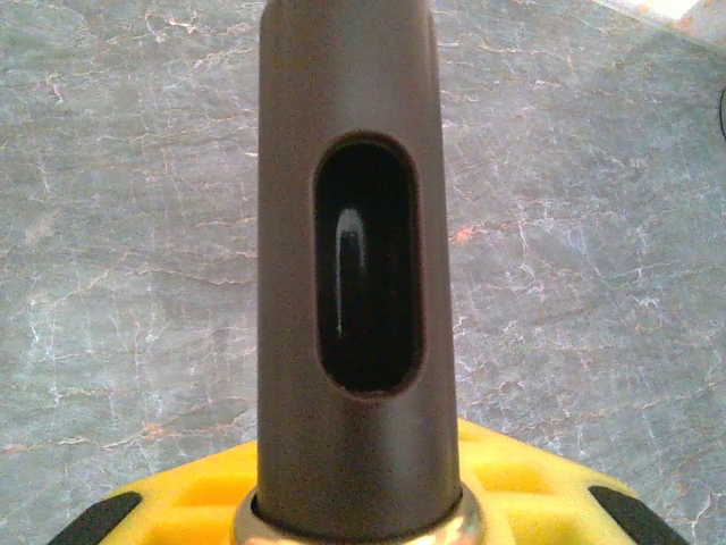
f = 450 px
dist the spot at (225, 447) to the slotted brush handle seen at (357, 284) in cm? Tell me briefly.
25.5 centimeters or so.

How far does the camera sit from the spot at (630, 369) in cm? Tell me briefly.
Roughly 39.5 centimeters from the viewpoint.

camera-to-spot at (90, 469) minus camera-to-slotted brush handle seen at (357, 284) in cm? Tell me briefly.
by 19.1 centimeters

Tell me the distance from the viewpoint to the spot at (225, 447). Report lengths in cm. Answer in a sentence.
I'd estimate 27.7 centimeters.

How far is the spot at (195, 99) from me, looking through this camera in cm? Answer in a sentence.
Its depth is about 33.3 centimeters.

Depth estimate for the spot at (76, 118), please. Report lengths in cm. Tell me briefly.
Around 30.2 centimeters.

